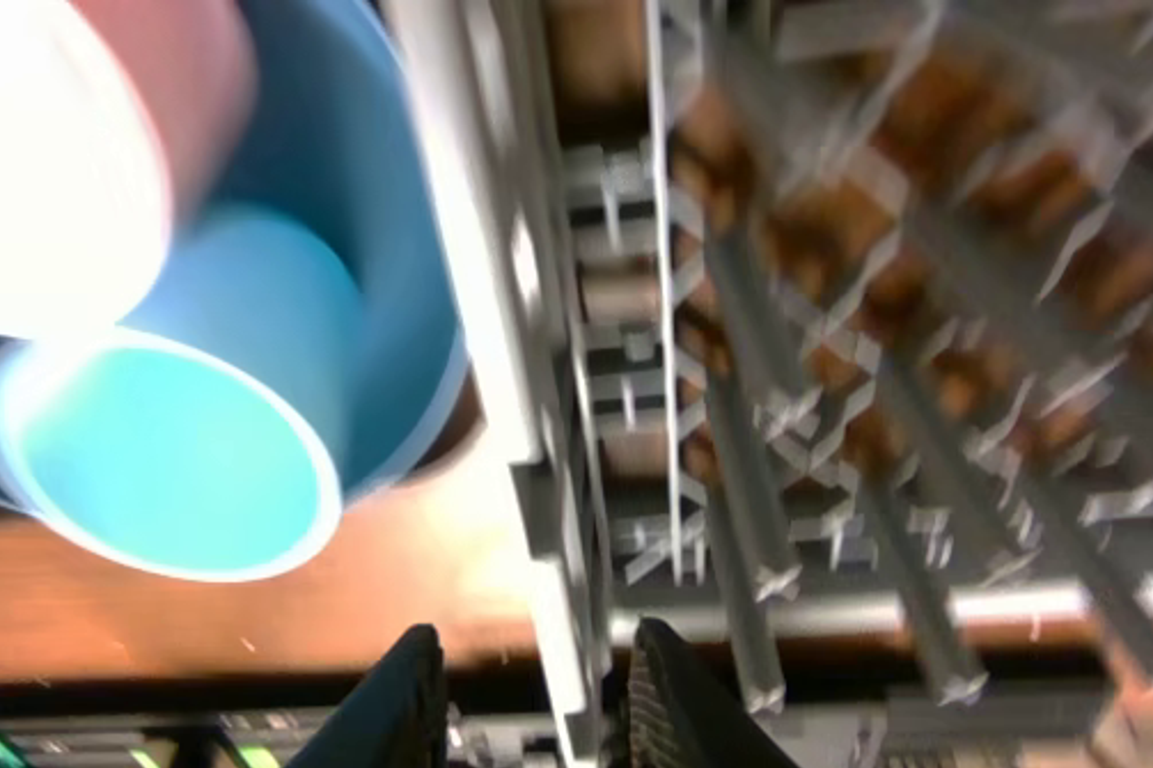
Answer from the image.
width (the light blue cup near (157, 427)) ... 9.4 centimeters
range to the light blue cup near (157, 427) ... 19.6 centimeters
